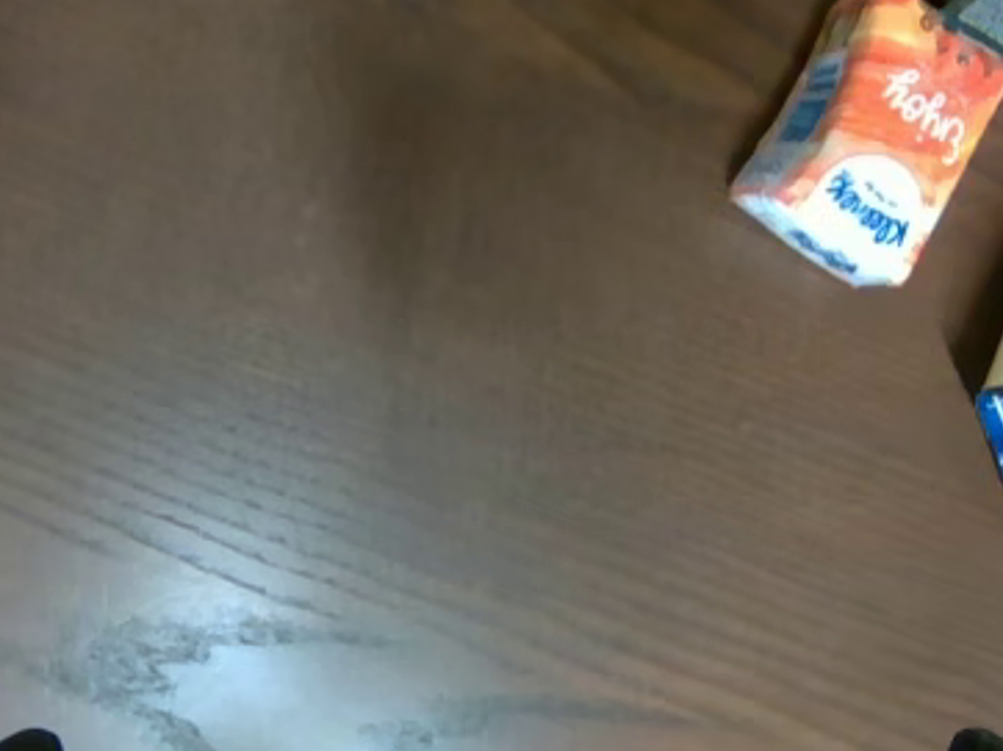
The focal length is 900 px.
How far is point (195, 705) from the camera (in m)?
0.277
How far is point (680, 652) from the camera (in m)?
0.299
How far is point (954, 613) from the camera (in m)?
0.312
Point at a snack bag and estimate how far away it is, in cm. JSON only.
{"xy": [849, 181], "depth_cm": 24.7}
